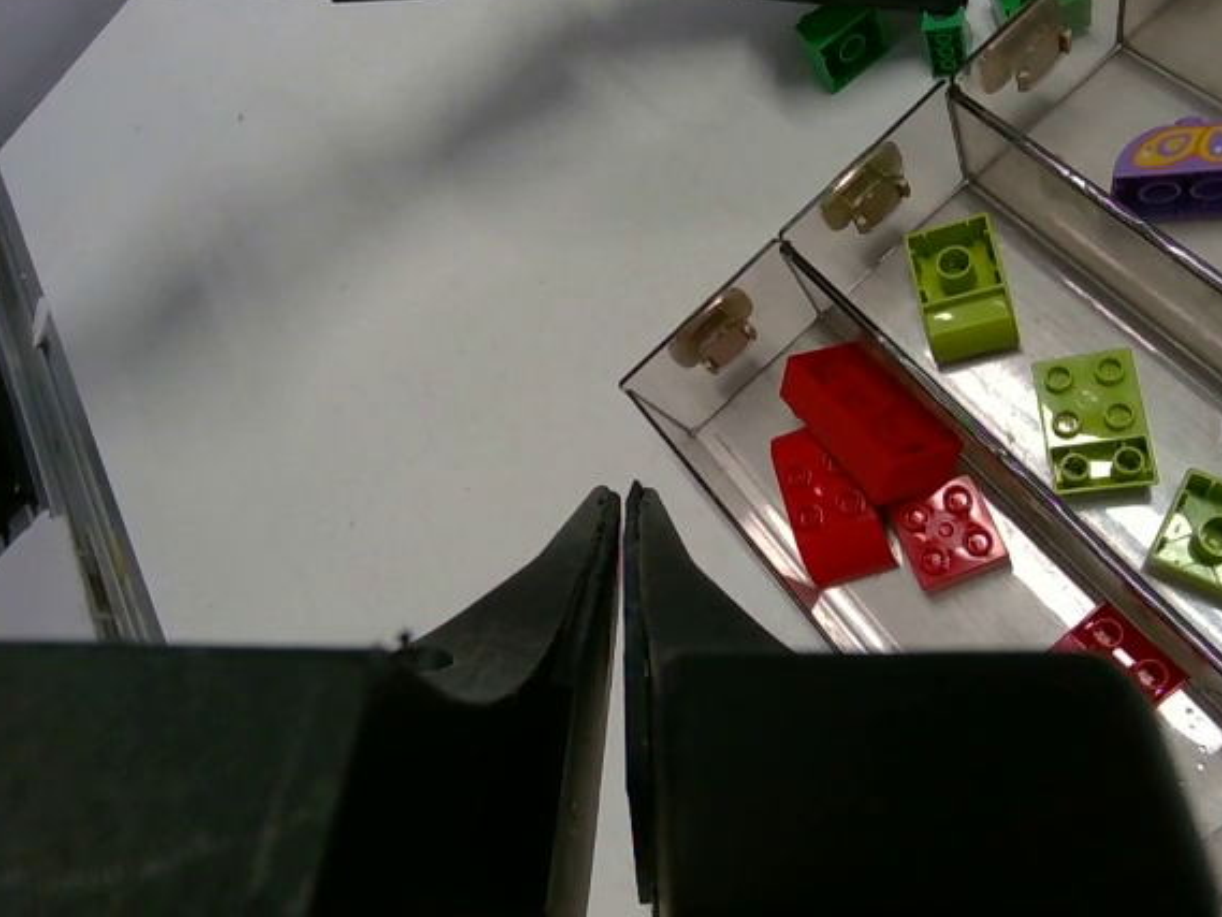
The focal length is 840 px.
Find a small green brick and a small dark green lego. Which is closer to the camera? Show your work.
Small green brick: at (1100, 449), depth ≈ 28.2 cm
Small dark green lego: at (842, 37), depth ≈ 37.5 cm
Compare the depths: 28.2 < 37.5
Closer: small green brick
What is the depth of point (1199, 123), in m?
0.283
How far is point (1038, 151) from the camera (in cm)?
27.7
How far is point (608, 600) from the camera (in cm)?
9.5
